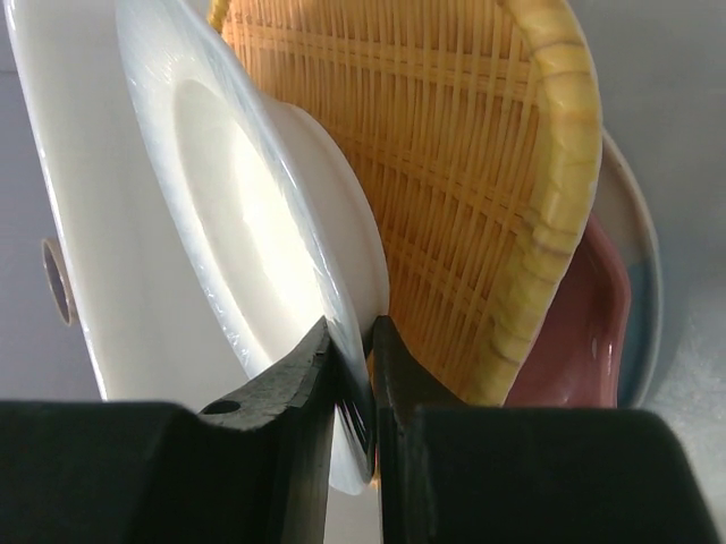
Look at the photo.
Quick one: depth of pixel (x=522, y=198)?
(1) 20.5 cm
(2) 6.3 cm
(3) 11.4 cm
3
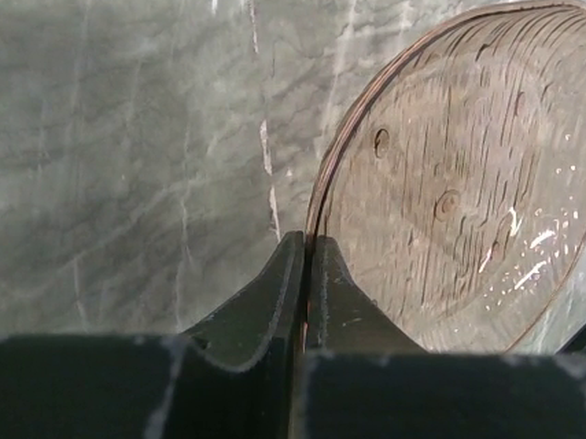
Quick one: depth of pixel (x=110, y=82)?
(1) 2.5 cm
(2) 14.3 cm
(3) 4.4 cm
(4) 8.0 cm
2
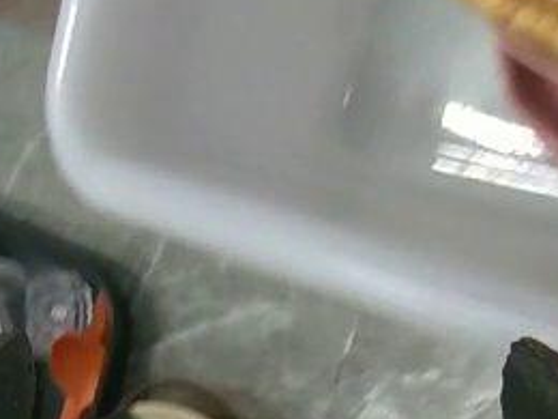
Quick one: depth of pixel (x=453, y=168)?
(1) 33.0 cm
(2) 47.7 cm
1
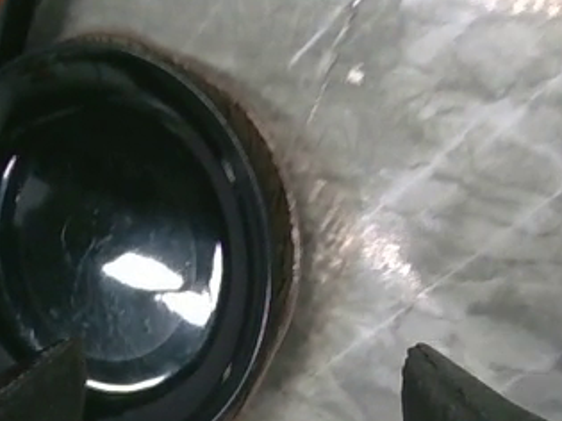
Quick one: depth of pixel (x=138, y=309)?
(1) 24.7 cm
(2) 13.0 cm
1
